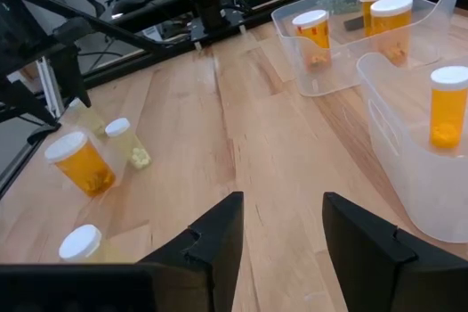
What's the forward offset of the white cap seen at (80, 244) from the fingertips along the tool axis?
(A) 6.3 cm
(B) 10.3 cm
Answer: A
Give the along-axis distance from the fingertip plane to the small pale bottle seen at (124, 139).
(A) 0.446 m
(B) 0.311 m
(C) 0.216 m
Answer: C
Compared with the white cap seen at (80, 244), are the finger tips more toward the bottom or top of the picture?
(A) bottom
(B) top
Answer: B
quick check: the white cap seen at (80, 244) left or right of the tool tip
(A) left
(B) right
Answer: A
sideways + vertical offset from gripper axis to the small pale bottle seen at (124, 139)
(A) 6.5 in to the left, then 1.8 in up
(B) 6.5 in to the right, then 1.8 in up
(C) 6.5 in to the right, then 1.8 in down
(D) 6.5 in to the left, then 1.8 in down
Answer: D
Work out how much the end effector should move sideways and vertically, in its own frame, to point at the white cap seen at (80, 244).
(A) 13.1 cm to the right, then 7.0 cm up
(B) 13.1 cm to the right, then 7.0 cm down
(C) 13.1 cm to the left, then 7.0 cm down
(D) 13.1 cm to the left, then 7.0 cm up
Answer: C
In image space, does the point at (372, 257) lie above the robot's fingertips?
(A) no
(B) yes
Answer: A
